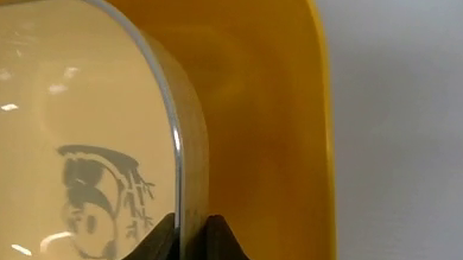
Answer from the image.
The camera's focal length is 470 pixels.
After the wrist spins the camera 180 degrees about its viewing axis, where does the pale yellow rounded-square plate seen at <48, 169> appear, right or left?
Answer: Right
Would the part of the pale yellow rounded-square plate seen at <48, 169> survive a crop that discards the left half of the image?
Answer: No
